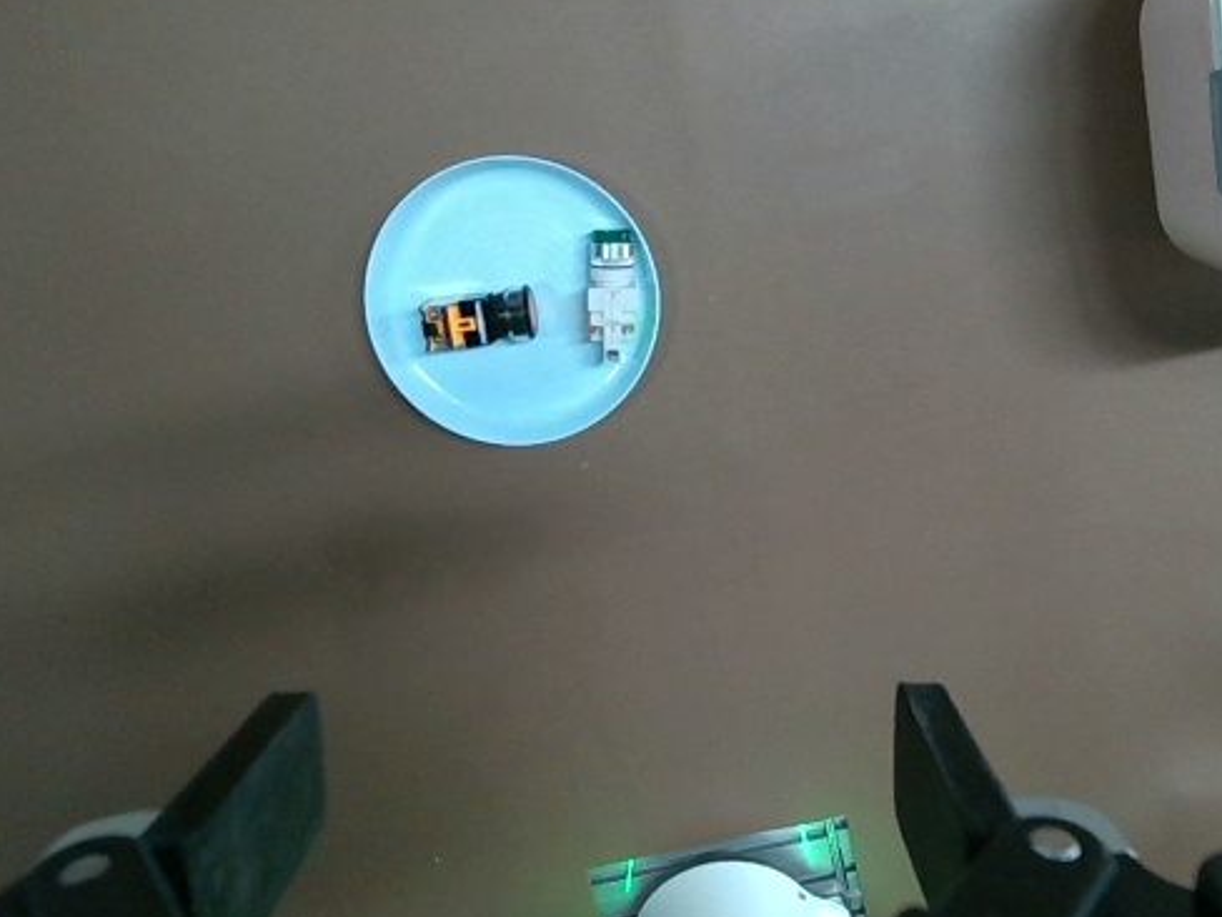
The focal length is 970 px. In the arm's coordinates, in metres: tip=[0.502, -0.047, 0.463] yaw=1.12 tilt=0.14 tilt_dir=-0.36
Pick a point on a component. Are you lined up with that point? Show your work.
Component: pixel (609, 299)
Where the gripper would land: (649, 274)
Offset right in the image: about -0.025 m
Offset up in the image: about -0.011 m
Image right, in the arm's axes = (cos(yaw), sin(yaw)) = (cos(1.12), sin(1.12)) = (0.436, 0.900)
Image up, in the arm's axes = (-sin(yaw), cos(yaw)) = (-0.900, 0.436)
Move = offset right * image right + offset up * image up = -0.025 * (0.436, 0.900) + (-0.011) * (-0.900, 0.436) = (-0.001, -0.027) m
Goal = tip + move = (0.502, -0.047) + (-0.001, -0.027) = (0.501, -0.074) m
Length of the move = sqrt((-0.001)^2 + (-0.027)^2) = 0.027 m
Lined up (within 0.02 m)? 0.027 >= 0.02, so no
